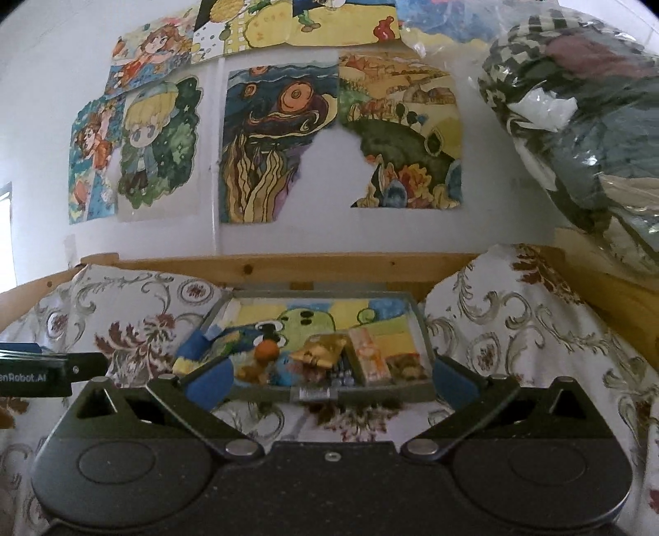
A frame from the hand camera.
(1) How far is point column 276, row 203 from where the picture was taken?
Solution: roughly 25.1 inches
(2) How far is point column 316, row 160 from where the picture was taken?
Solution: roughly 24.1 inches
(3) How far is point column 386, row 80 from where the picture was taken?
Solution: roughly 22.0 inches
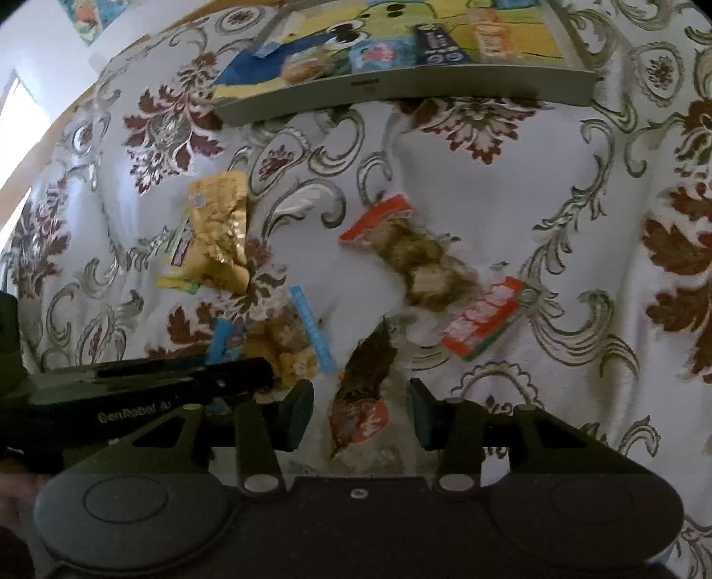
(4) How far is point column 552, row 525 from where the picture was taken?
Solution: roughly 1.6 inches
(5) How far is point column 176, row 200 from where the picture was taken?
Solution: roughly 12.3 inches
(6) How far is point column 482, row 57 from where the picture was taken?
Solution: roughly 7.3 inches
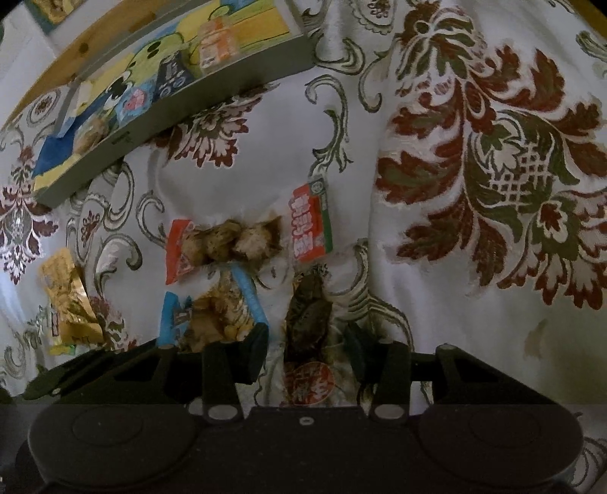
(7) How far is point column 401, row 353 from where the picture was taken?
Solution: roughly 3.4 inches
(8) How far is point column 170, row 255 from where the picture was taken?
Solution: roughly 8.7 inches
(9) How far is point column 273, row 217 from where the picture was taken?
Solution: roughly 8.4 inches
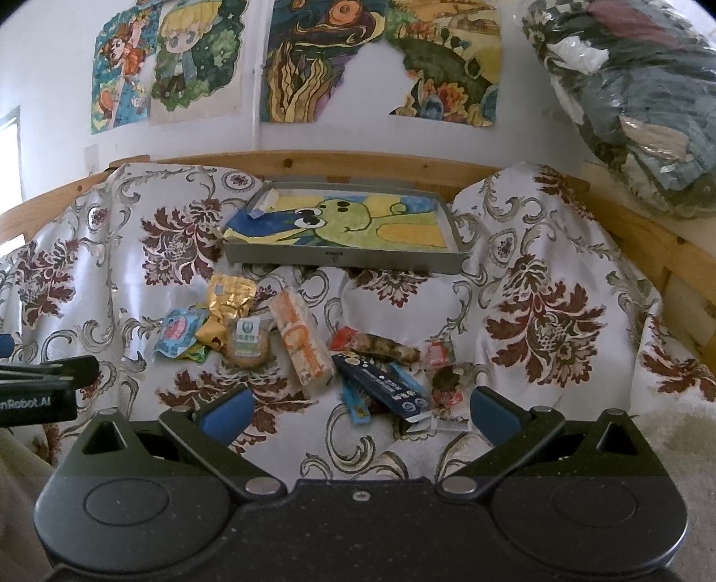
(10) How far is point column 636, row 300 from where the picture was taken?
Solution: roughly 13.0 inches
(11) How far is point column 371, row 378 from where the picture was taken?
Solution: roughly 13.0 inches
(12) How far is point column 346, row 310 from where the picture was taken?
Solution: roughly 17.5 inches
